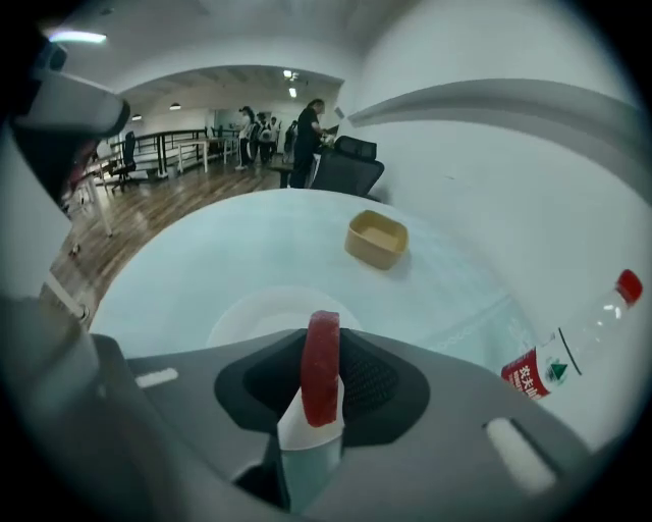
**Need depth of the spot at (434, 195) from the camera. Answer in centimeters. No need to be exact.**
78 centimeters from the camera.

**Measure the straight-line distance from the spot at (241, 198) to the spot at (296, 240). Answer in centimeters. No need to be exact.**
Somewhere around 23 centimeters.

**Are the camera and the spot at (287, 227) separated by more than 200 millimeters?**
Yes

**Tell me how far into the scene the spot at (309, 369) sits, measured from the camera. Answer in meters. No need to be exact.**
About 0.07 meters.

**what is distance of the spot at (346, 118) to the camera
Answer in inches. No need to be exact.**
79 inches from the camera.

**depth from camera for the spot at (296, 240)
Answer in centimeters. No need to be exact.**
I'd estimate 29 centimeters.

